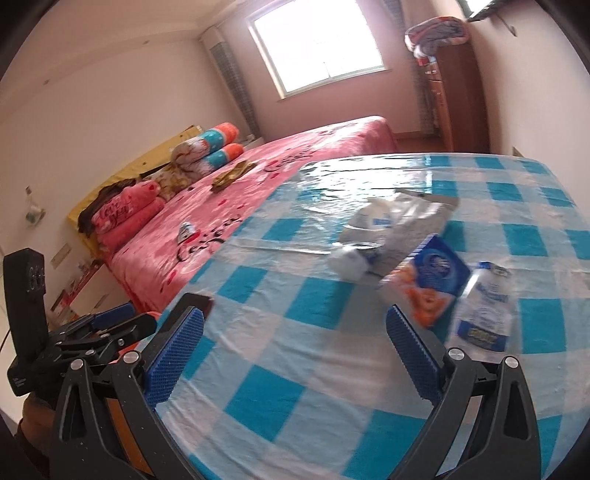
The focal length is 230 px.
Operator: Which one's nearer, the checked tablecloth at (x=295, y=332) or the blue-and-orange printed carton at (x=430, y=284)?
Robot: Going with the blue-and-orange printed carton.
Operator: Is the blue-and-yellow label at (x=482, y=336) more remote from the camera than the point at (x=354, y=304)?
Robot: No.
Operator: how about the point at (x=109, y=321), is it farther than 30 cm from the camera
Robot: No.
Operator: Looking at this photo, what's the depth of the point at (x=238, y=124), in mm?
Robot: Maybe 2899 mm.
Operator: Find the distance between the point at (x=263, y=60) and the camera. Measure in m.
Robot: Somewhere near 2.245 m.
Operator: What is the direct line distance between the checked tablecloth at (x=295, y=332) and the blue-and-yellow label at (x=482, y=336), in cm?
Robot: Approximately 16.0 cm.
